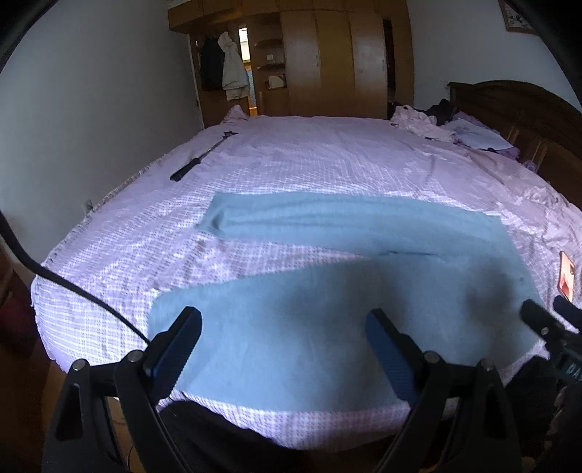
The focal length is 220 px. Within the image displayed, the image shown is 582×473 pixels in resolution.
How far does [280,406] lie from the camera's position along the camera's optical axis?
19.1 cm

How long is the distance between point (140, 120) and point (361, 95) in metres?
2.479

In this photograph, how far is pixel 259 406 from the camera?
19.4 centimetres

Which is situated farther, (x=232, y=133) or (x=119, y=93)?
(x=119, y=93)

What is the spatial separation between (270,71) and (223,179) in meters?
2.682

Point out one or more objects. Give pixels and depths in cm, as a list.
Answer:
- black rod [197, 160]: 69.0 cm

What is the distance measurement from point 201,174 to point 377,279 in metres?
0.538

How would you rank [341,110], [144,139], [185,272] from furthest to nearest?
1. [341,110]
2. [144,139]
3. [185,272]

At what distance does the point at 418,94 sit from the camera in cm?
181.8

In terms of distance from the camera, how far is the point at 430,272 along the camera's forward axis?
26.1 cm

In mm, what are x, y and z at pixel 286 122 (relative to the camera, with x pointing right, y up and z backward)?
(29, 757, -1194)

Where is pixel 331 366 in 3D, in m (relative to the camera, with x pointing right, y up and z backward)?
(0.051, -0.124, -0.205)

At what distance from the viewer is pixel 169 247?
0.346 meters

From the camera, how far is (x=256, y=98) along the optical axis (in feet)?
8.114

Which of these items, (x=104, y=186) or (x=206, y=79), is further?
(x=206, y=79)

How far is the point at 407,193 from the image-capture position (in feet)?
1.402

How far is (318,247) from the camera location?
31.5 centimetres

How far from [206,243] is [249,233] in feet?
0.236
